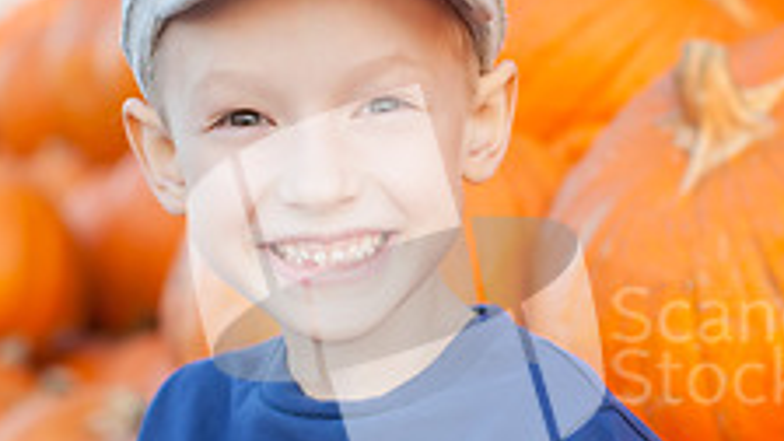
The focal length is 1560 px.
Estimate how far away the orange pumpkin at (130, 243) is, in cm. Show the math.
Edges: (108, 168), (151, 324)
True size ~ 33.3 cm
Apparent size = sqrt((151 - 108)**2 + (324 - 168)**2) = 162 px
Distance = focal length * true size / apparent size = 1560 * 33.3 / 162 = 320.7 cm
